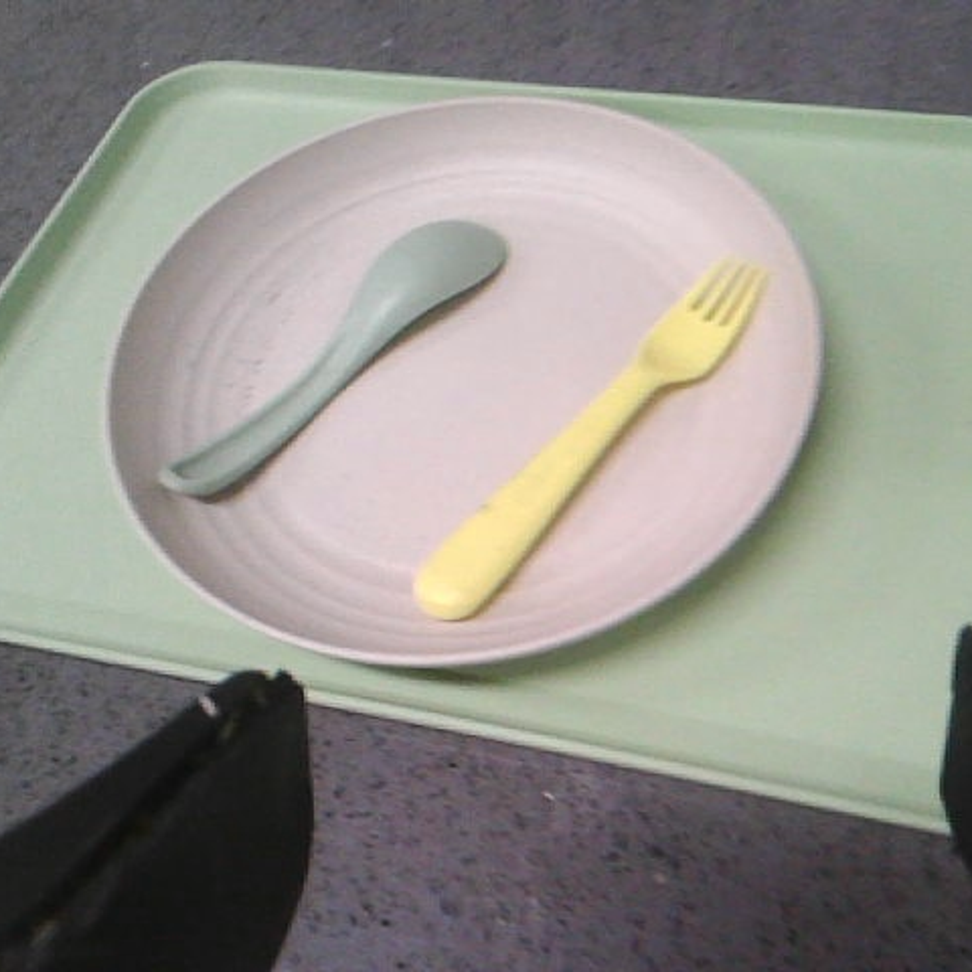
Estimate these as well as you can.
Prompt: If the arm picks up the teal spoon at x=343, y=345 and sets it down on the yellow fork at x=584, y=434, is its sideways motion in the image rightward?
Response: yes

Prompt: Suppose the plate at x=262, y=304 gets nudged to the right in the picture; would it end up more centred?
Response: yes

